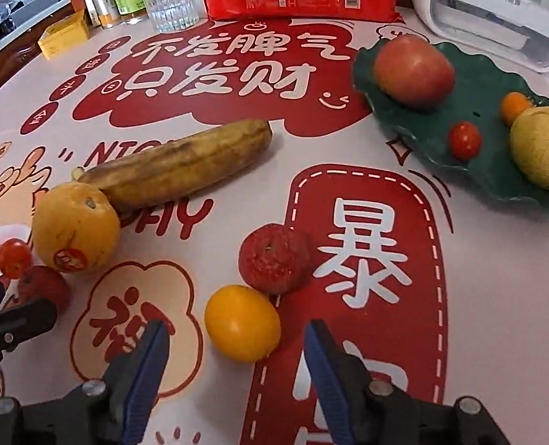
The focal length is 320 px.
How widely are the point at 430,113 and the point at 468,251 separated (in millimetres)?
127

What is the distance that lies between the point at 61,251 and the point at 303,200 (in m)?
0.142

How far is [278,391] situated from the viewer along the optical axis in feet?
0.430

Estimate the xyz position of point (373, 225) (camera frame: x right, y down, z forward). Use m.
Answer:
(0.059, 0.001, 0.182)

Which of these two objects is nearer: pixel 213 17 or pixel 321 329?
pixel 321 329

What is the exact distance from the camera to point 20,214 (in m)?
0.207

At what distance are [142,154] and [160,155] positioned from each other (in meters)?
0.013

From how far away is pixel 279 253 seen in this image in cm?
14.5

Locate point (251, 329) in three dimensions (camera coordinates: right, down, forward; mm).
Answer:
(-9, 44, 125)

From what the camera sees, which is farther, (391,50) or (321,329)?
(391,50)

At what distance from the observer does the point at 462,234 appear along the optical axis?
175mm

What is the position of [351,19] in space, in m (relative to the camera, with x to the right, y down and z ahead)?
(0.122, -0.302, 0.395)

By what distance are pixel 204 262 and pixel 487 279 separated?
168mm

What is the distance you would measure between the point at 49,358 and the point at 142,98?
10.03 inches

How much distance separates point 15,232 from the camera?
195mm

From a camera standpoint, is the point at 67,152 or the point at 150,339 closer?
the point at 150,339

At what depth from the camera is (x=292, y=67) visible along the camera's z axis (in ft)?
0.986

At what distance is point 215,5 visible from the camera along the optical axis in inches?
15.25

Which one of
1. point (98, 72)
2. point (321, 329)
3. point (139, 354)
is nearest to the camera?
point (139, 354)

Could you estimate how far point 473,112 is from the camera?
0.781 feet

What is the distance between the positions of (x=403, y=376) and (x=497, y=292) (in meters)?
0.080

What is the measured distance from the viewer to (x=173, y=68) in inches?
12.69

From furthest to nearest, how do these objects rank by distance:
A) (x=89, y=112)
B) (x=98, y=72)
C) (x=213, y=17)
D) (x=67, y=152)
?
(x=213, y=17) → (x=98, y=72) → (x=89, y=112) → (x=67, y=152)
